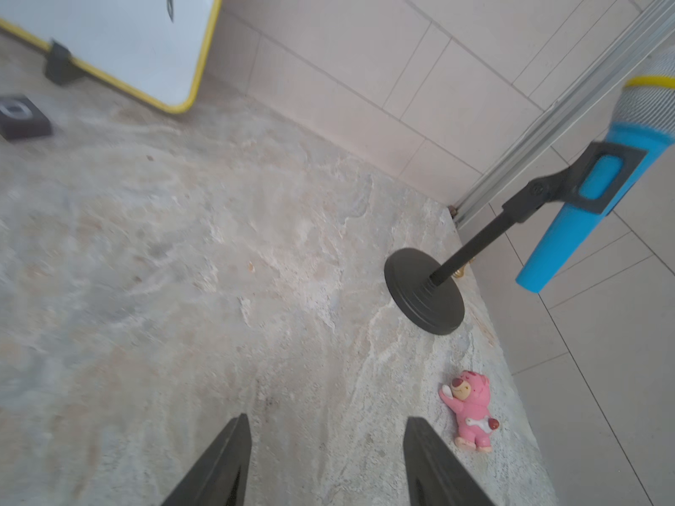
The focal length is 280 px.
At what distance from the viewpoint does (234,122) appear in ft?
1.290

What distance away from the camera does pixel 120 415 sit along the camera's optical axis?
0.508ft

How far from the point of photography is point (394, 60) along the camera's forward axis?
44.7 cm

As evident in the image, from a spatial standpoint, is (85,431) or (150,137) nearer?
(85,431)

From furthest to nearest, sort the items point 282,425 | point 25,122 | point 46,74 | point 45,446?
point 46,74 > point 25,122 > point 282,425 > point 45,446

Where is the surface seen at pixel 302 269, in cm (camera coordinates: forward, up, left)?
(29.4, -1.7, 3.7)

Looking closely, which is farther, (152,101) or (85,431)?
(152,101)

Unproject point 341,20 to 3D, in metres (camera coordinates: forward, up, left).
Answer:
(0.414, 0.303, -0.004)

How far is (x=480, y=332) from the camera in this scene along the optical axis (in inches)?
15.38

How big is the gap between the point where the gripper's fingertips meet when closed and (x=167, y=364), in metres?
0.143

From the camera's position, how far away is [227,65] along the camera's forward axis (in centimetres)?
44.5

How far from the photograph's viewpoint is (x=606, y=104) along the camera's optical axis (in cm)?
44.4

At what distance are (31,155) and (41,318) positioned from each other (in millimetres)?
143

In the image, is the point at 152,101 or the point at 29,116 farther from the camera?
the point at 152,101

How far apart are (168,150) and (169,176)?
3.9cm

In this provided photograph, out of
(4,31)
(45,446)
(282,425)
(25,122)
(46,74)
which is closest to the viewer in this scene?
(45,446)

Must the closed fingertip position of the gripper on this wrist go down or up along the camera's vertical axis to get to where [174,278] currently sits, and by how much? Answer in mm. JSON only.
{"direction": "up", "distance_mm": 36}

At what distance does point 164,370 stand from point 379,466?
17.0 cm

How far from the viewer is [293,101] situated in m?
0.477

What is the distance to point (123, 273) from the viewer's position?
20.3 centimetres

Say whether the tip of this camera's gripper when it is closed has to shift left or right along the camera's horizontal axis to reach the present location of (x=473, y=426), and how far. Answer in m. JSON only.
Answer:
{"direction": "right", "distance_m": 0.126}

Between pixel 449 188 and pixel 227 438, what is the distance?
59.6 centimetres

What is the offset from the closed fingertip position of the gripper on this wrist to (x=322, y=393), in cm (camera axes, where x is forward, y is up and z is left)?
(13.1, -5.1, 1.0)

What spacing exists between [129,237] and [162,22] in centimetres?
20.6

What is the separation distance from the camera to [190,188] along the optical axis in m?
0.285

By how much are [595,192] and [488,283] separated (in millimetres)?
270

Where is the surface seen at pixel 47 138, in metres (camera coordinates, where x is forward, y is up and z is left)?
(0.238, 0.092, 0.250)
